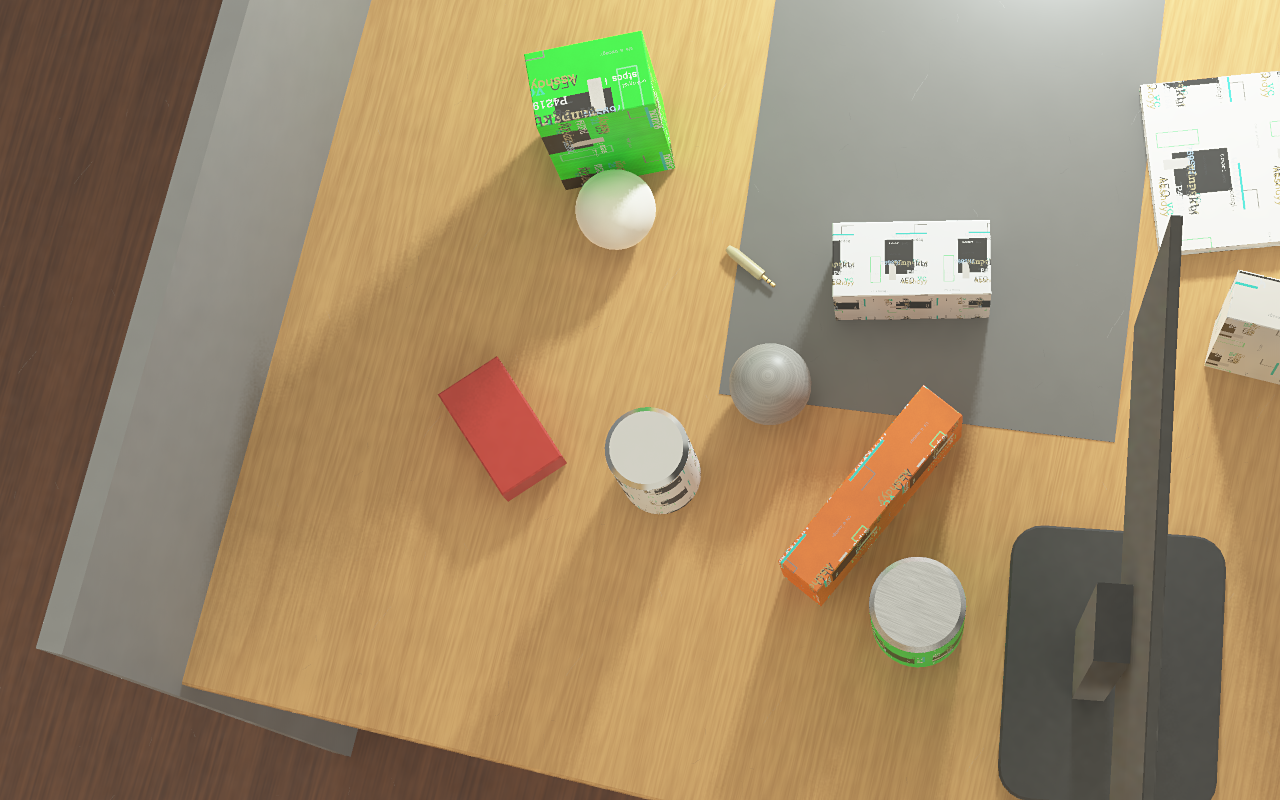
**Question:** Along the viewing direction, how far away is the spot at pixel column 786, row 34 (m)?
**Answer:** 2.23

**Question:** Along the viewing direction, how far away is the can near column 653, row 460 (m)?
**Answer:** 2.04

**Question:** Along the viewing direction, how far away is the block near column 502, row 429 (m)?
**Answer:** 2.15

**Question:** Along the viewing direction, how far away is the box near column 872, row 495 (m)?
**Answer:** 2.05

